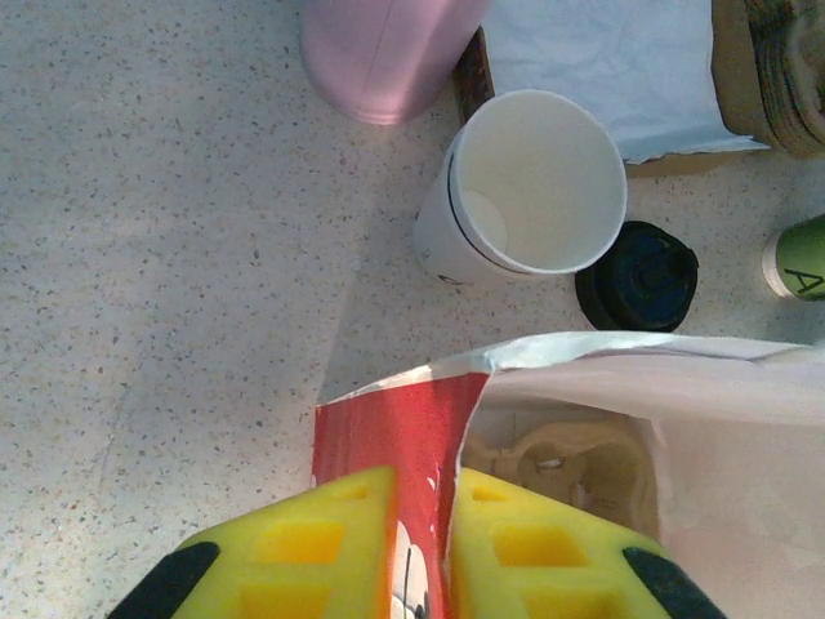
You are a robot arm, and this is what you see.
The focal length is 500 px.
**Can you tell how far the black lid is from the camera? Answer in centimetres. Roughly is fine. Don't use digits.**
Thirty-five centimetres

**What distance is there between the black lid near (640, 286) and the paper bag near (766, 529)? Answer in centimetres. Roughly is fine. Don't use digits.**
Seventeen centimetres

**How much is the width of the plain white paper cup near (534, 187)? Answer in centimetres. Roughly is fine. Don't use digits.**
Nine centimetres

